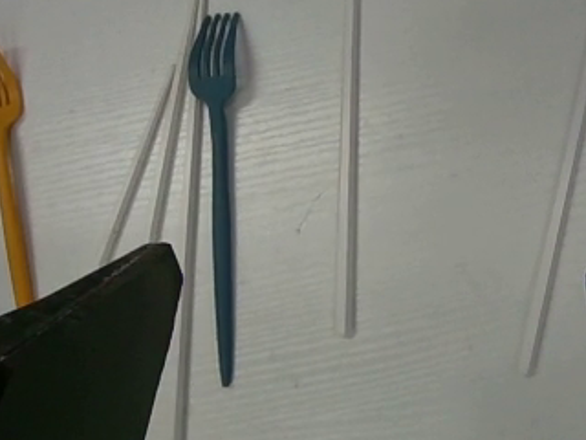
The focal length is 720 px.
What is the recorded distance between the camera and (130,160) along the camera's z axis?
0.363 meters

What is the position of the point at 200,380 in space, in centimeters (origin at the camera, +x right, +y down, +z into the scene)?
(-4.1, 7.3, 34.5)

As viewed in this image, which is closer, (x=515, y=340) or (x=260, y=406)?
(x=515, y=340)

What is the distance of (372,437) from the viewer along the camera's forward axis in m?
0.319

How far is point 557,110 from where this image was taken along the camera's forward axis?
0.302 metres

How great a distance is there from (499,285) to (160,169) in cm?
16.8

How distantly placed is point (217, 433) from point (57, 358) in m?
0.250

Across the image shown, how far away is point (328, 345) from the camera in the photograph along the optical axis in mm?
327

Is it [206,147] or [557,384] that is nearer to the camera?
[557,384]

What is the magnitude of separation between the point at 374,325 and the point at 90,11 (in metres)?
0.214

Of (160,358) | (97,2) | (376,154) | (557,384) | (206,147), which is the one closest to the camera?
(160,358)

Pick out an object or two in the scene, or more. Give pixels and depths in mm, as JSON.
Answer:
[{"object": "orange fork", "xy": [6, 165], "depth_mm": 381}, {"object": "blue fork", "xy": [217, 191], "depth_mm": 346}]

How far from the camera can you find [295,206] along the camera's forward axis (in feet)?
1.102

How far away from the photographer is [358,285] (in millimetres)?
325

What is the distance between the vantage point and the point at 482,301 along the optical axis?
30.7 cm

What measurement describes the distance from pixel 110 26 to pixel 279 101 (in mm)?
100

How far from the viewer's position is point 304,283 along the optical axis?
1.090 feet

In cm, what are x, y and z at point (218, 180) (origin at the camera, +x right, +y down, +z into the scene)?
(-3.4, -1.9, 34.5)
